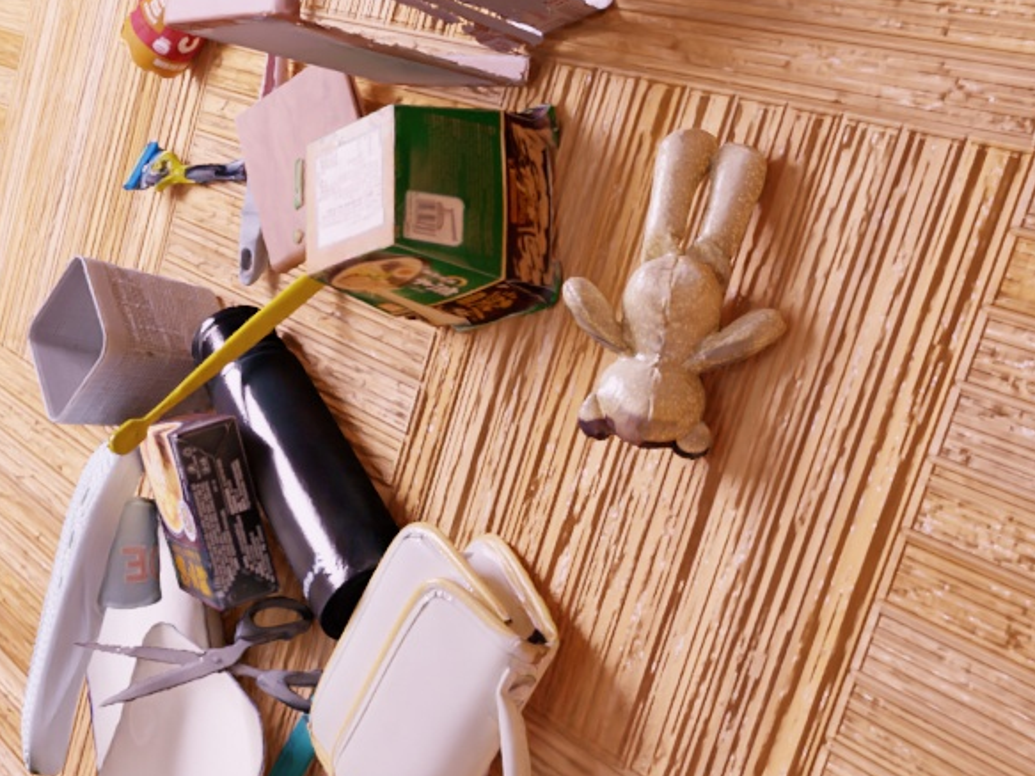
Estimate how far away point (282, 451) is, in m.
0.983
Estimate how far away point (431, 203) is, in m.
0.849
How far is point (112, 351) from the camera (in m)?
1.088
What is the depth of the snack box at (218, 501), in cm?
103.7
